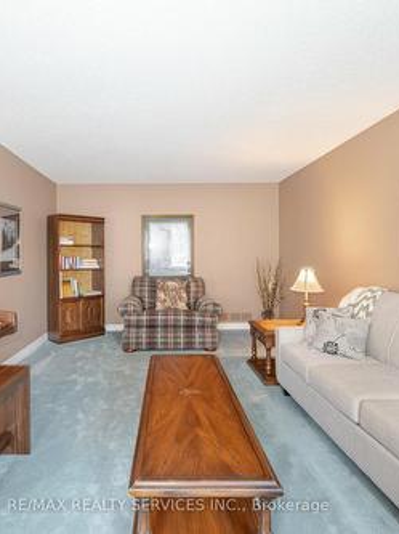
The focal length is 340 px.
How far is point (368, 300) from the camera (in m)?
2.896
